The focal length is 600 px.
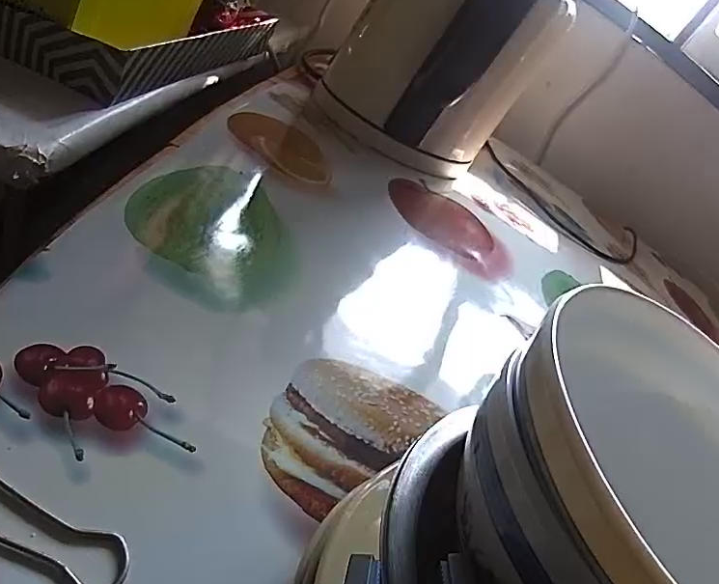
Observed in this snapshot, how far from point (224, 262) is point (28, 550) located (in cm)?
15.2

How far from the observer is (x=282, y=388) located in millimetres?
217

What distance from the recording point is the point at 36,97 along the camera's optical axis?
0.30m

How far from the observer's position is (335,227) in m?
0.32

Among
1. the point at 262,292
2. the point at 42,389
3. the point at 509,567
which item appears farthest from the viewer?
the point at 262,292

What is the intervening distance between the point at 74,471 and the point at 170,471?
3.0 cm

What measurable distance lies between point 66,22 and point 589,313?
0.33 m

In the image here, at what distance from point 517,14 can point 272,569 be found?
1.039ft

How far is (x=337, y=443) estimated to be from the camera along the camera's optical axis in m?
0.21

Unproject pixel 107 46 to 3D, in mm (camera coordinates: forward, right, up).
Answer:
(300, -143, 147)

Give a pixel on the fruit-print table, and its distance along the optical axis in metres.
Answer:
(219,374), 0.209 metres

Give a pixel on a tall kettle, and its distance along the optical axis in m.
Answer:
[460,14], 0.345 m

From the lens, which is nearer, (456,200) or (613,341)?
(613,341)

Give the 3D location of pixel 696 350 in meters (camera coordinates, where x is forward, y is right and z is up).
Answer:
(0.153, 0.098, -0.013)

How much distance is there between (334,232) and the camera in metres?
0.32

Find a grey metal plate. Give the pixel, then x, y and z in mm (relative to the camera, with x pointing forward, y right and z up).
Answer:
[411, 507], at (122, 11, -46)

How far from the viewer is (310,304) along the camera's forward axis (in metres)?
0.26

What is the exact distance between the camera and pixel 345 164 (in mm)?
390

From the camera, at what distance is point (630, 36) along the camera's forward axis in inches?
23.83

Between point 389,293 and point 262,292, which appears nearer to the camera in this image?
point 262,292
